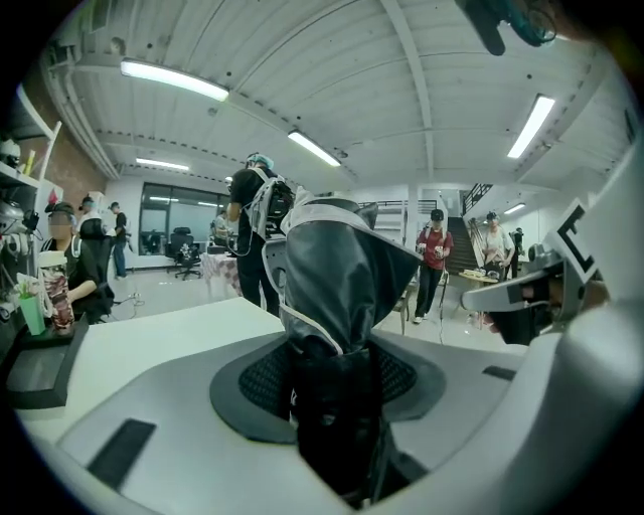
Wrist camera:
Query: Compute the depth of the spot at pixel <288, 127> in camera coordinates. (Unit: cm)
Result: The depth is 193 cm.
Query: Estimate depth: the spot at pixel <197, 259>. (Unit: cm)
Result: 302 cm from the camera.
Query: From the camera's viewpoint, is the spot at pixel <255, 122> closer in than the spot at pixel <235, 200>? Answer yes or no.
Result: no
